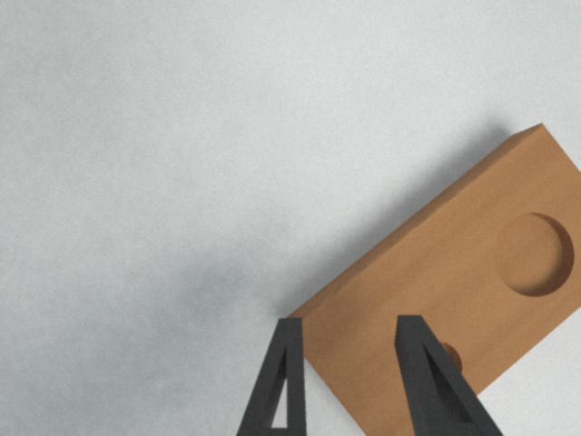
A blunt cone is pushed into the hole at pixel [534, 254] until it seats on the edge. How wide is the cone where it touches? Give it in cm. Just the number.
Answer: 2.0
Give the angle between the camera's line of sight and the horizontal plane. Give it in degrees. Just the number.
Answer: 85
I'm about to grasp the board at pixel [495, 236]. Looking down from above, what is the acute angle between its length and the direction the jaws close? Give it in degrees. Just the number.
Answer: 37
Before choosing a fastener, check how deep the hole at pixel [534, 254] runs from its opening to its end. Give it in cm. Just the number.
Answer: 0.5
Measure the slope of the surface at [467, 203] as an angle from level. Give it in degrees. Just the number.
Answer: 0
